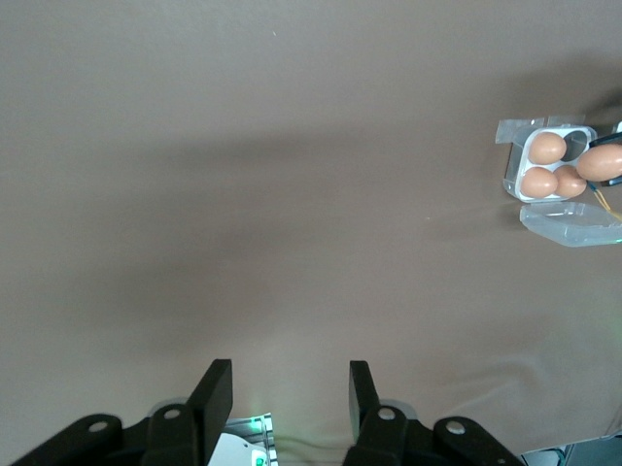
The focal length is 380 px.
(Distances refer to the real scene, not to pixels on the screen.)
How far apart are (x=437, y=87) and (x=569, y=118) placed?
20.1cm

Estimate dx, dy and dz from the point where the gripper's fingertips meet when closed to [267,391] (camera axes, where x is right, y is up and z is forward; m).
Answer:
(-0.067, -0.197, 0.464)

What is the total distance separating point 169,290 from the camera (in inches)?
20.16

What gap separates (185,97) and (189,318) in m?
0.30

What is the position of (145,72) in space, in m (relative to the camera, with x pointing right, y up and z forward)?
(-0.178, 0.174, 0.394)

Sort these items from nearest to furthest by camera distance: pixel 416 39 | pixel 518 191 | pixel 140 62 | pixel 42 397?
pixel 140 62 → pixel 416 39 → pixel 518 191 → pixel 42 397

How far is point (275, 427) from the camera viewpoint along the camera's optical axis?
2.205 ft

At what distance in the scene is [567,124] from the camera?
1.643ft

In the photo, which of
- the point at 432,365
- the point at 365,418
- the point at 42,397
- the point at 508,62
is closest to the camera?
the point at 365,418

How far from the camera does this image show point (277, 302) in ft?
1.81

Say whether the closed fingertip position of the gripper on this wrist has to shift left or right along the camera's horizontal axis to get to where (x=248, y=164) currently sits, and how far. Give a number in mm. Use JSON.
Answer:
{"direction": "left", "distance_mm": 69}

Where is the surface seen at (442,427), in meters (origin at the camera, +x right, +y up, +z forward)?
(0.037, -0.054, 0.106)

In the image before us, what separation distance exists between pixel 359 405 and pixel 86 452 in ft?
0.26

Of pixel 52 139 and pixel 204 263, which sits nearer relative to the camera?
pixel 52 139

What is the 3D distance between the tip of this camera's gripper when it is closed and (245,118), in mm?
340

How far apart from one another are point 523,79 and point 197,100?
0.40 metres

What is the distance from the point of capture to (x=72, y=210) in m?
0.44

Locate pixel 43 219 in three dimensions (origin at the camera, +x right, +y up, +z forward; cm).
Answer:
(-32.1, 2.1, 44.2)

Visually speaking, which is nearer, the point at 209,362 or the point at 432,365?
the point at 209,362

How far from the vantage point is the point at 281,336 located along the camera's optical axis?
581 mm

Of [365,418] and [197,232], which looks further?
[197,232]

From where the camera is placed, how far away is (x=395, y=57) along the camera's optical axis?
1.417 ft

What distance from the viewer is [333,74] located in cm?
42.8

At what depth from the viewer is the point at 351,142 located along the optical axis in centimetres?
46.6

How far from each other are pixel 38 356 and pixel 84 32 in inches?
16.88

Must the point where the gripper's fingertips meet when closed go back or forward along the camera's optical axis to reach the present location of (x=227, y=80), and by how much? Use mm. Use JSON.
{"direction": "forward", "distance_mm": 247}

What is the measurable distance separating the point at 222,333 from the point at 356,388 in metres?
0.46
